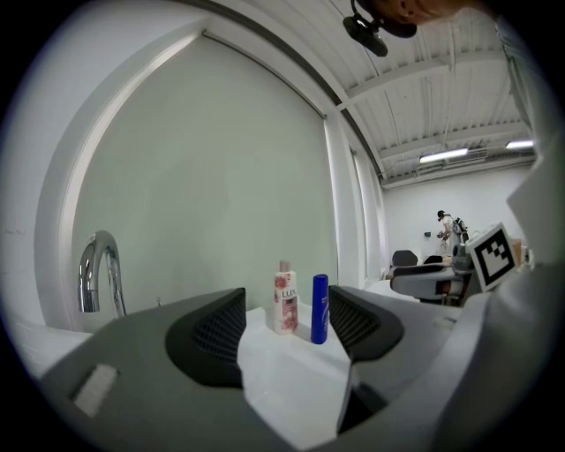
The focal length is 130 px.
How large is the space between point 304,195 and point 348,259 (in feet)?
2.28

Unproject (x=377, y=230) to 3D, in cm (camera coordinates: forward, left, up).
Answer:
(172.7, -135.3, -9.7)

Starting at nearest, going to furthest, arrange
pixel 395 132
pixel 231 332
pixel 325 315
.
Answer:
pixel 231 332 < pixel 325 315 < pixel 395 132

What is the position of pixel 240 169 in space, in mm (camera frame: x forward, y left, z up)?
(536, 193, 240)

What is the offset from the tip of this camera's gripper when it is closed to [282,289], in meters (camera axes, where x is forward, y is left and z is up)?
(0.218, 0.014, -0.117)

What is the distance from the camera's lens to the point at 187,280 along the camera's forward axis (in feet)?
1.13

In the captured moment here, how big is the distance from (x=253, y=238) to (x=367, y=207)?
6.306ft

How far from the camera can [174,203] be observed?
34.8 centimetres

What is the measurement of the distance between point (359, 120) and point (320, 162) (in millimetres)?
1239

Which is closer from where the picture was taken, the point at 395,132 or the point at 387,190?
the point at 395,132

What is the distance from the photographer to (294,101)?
38.08 inches

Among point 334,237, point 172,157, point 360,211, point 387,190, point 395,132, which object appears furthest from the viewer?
point 387,190

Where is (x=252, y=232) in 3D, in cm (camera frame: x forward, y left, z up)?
(54.2, 13.4, -3.5)

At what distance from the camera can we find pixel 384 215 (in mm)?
2612

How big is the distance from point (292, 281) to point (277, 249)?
29.0 centimetres

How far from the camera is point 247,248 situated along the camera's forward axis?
51.6 cm

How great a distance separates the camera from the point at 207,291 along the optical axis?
1.255 ft

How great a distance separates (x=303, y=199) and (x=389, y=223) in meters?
3.50

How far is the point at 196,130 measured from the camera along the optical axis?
15.90 inches

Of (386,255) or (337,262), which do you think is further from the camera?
(386,255)

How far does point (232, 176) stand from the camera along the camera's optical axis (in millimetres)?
506

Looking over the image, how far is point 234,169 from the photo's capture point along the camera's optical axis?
513 mm

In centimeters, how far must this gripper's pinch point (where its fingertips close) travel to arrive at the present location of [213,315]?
7.2

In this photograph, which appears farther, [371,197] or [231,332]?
[371,197]

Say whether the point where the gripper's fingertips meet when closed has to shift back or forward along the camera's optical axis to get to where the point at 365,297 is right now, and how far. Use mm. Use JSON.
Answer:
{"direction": "back", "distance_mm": 47}

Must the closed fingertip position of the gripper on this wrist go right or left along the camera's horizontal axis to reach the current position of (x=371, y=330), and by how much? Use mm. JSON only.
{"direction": "right", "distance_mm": 32}

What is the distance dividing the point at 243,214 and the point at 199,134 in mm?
373
